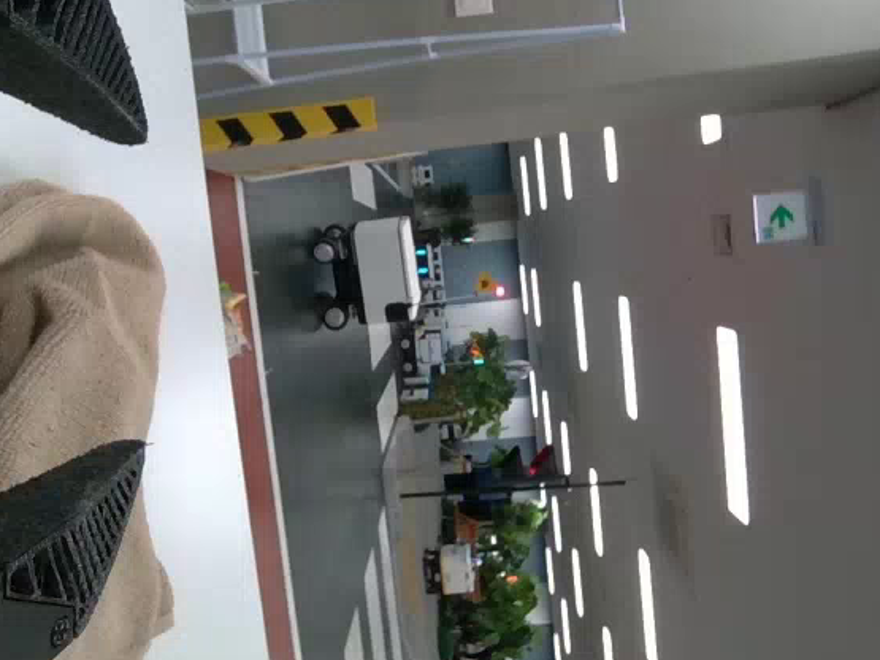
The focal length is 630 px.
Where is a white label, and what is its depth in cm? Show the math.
Location: (782, 210)
Edges: (755, 219), (808, 215)
Apparent size = √((808 - 755)² + (219 - 215)²) = 53 px
Real size ≈ 23.0 cm
Distance = focal length · real size / apparent size = 630 · 23.0 / 53 = 273.4 cm
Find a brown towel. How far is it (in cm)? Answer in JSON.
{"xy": [21, 319], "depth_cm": 26.3}
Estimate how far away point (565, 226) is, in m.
8.675
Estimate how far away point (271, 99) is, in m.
2.126
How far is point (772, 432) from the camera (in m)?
3.482
